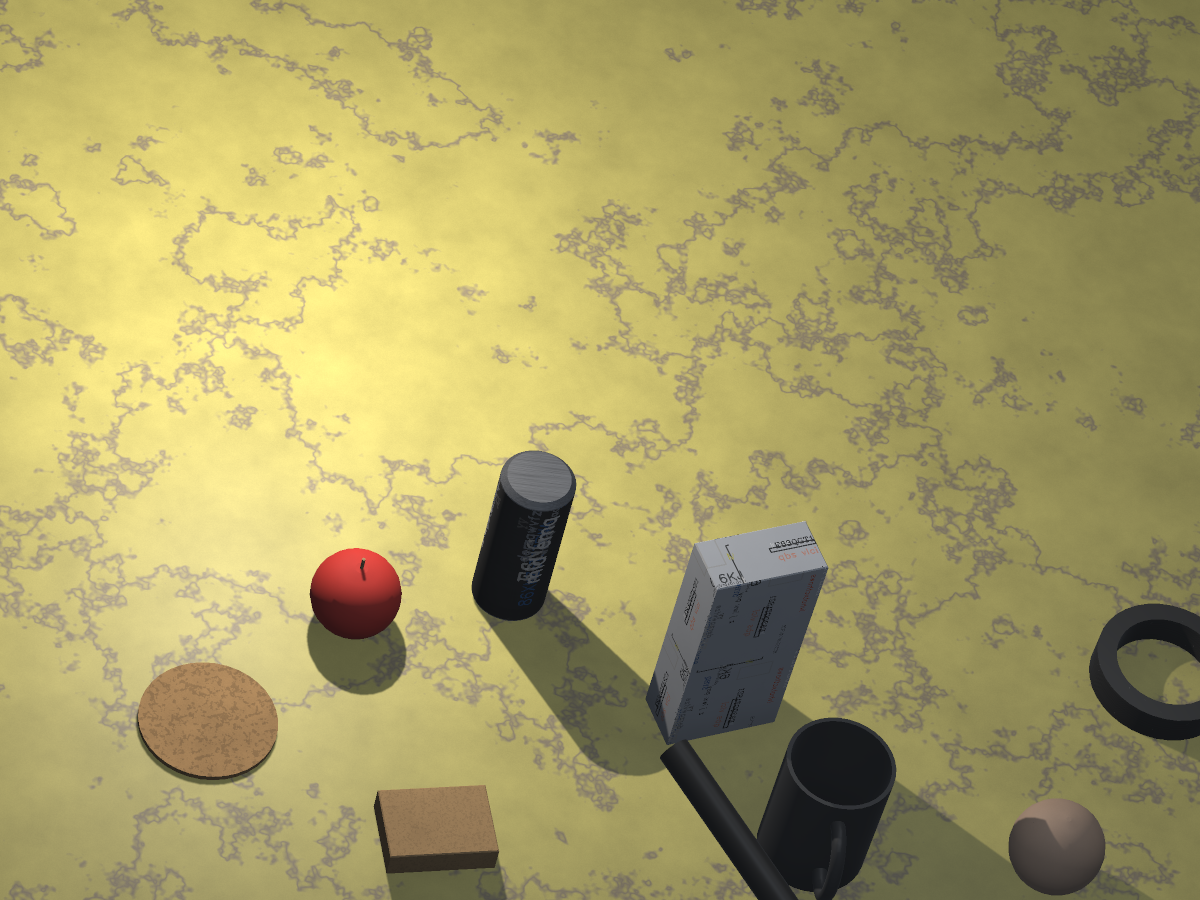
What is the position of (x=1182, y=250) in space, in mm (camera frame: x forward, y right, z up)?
(3837, 452, 155)

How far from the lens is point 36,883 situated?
10.754ft

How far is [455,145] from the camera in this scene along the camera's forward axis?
148.35 inches

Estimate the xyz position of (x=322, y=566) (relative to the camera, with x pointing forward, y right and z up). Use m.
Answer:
(3.430, -0.192, -0.081)

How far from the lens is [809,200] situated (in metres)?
3.799

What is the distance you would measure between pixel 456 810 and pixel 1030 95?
0.886 metres

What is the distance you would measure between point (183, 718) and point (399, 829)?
6.79 inches

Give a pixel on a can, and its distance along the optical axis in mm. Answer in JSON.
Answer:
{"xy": [523, 535], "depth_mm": 3409}

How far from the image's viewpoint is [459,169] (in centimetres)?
375.3

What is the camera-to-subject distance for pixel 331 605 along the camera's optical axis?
3414 millimetres

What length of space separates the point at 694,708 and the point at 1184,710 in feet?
1.193

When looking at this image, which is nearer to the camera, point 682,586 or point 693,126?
point 682,586

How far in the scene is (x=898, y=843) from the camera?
342.6 cm

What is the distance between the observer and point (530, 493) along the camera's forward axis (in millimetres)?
3390

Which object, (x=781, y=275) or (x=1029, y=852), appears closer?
(x=1029, y=852)

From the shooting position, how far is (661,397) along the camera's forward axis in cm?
364.5

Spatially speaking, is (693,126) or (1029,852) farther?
(693,126)

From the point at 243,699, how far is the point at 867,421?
55.3 centimetres
